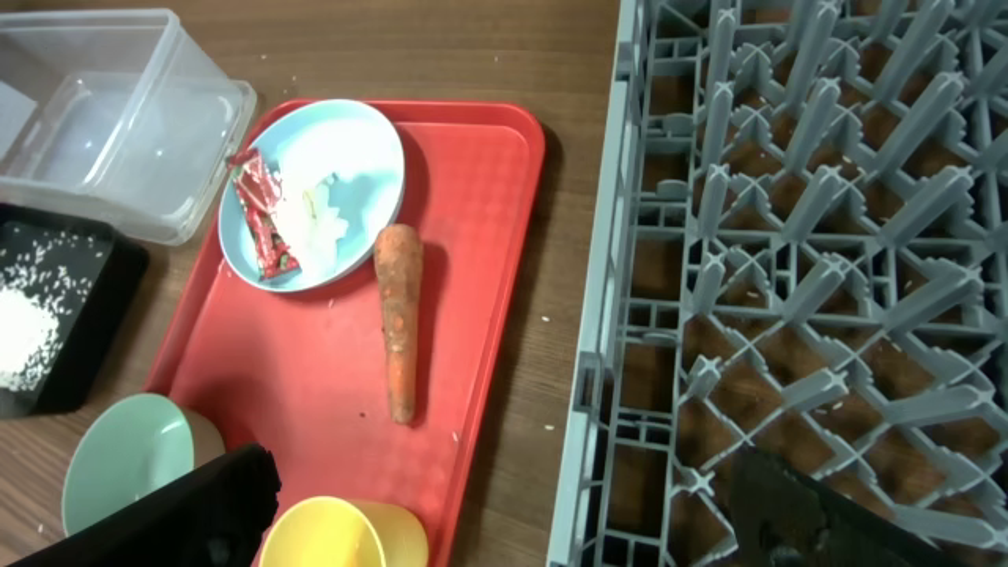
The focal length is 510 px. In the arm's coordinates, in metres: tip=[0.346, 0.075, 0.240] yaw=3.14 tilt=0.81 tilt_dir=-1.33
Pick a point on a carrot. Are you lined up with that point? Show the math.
Carrot: at (397, 244)
Where the gripper would land if it went straight down: (581, 471)
Error right in the image ≈ -0.132 m
Error up in the image ≈ 0.156 m
Image right, in the arm's axes = (cos(yaw), sin(yaw)) = (cos(3.14), sin(3.14)) = (-1.000, 0.002)
Image up, in the arm's axes = (-sin(yaw), cos(yaw)) = (-0.002, -1.000)
Move = error right × image right + error up × image up = -0.132 × (-1.000, 0.002) + 0.156 × (-0.002, -1.000) = (0.132, -0.156) m
Goal = tip + move = (0.346, 0.075) + (0.132, -0.156) = (0.478, -0.081) m
Distance to move = √(0.132² + (-0.156)²) = 0.204 m
Lined up (within 0.02 m)? 0.204 ≥ 0.02, so no
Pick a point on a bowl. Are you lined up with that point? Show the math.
Bowl: at (148, 441)
Where the gripper would land if it went straight down: (581, 471)
Error right in the image ≈ -0.359 m
Error up in the image ≈ 0.019 m
Image right, in the arm's axes = (cos(yaw), sin(yaw)) = (cos(3.14), sin(3.14)) = (-1.000, 0.002)
Image up, in the arm's axes = (-sin(yaw), cos(yaw)) = (-0.002, -1.000)
Move = error right × image right + error up × image up = -0.359 × (-1.000, 0.002) + 0.019 × (-0.002, -1.000) = (0.359, -0.020) m
Goal = tip + move = (0.346, 0.075) + (0.359, -0.020) = (0.705, 0.055) m
Distance to move = √(0.359² + (-0.020)²) = 0.360 m
Lined up (within 0.02 m)? 0.360 ≥ 0.02, so no
